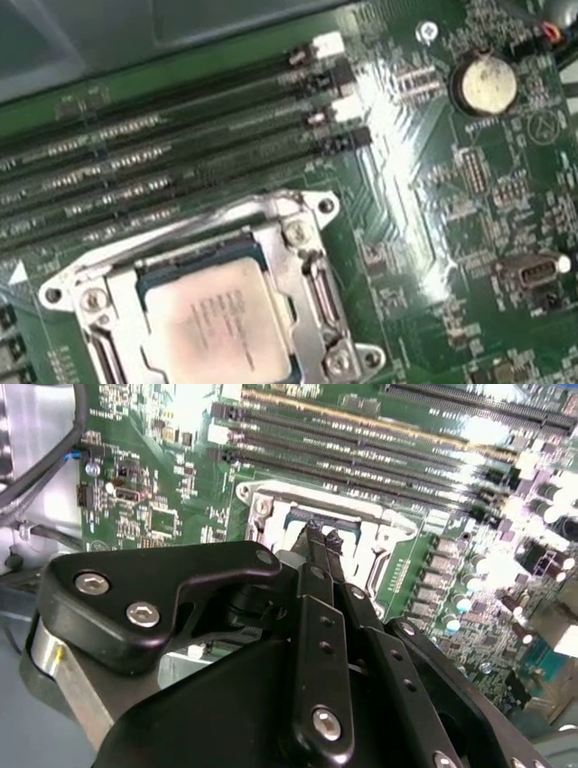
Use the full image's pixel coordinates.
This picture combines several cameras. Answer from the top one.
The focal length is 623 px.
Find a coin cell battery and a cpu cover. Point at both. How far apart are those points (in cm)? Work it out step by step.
Coin cell battery: at (483, 84), depth ≈ 21.1 cm
Cpu cover: at (299, 291), depth ≈ 20.4 cm
Offset in the image plane ≈ 9.4 cm
Depth offset = 21.1 - 20.4 = 0.7 cm
Distance = sqrt(offset in the image plane^2 + depth offset^2) = sqrt(9.4^2 + 0.7^2) = 9.4 cm
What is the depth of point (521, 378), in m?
0.221
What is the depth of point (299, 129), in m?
0.205
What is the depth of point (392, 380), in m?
0.216
